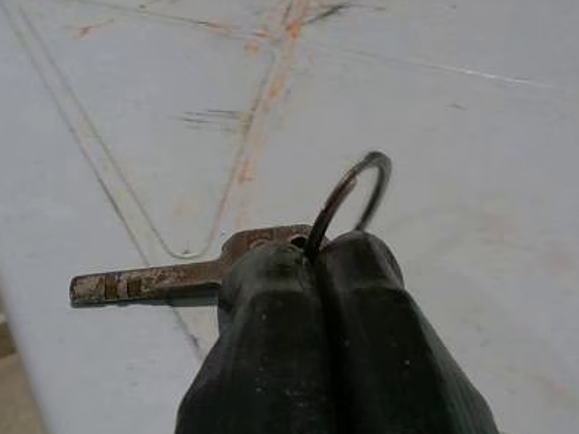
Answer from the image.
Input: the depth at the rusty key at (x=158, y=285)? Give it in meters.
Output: 0.111 meters
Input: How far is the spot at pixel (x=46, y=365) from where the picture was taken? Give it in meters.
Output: 0.099 meters
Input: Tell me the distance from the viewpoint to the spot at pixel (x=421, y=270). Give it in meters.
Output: 0.118 meters
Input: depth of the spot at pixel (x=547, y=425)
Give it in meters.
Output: 0.096 meters
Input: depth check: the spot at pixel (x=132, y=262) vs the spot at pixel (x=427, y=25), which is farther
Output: the spot at pixel (x=427, y=25)
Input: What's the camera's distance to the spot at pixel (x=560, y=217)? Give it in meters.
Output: 0.133 meters
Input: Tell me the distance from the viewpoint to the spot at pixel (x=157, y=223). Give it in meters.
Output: 0.125 meters
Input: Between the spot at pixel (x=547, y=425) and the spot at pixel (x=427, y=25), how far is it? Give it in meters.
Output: 0.139 meters
